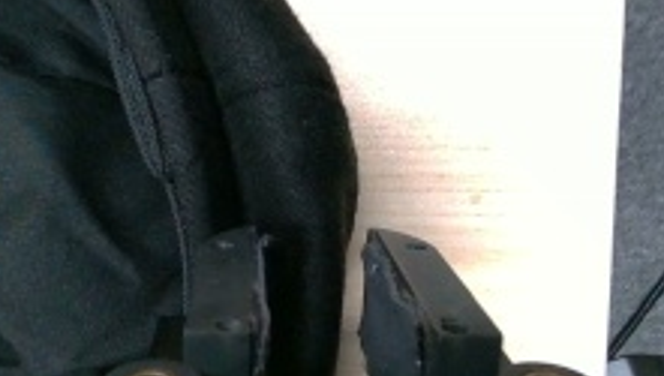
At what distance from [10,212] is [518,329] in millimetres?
114

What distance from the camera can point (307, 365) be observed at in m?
0.11

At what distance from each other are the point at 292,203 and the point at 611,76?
82 mm

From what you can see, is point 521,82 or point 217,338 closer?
point 217,338

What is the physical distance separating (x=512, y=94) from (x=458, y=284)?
7.6 cm

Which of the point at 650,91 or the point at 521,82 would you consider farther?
the point at 650,91

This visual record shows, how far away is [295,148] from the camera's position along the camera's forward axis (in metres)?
0.11

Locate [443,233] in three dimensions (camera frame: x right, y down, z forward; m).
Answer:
(0.025, 0.011, 0.155)

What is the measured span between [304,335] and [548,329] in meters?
0.07

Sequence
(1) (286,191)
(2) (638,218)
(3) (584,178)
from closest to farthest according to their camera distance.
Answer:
(1) (286,191), (3) (584,178), (2) (638,218)

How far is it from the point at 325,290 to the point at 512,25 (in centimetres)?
7.9

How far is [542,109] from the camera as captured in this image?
15.2 cm

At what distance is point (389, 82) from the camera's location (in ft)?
0.51

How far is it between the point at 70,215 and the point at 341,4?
80 mm

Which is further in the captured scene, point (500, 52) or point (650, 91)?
point (650, 91)

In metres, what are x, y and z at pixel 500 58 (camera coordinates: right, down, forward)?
(0.037, -0.028, 0.153)

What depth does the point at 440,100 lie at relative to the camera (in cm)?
15.5

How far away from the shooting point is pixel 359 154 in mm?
157

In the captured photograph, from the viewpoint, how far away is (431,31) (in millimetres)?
155

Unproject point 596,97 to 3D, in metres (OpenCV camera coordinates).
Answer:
(0.056, -0.019, 0.151)

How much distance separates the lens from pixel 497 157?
0.502 feet

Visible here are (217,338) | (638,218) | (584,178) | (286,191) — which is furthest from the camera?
(638,218)

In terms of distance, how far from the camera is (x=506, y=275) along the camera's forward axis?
153 mm
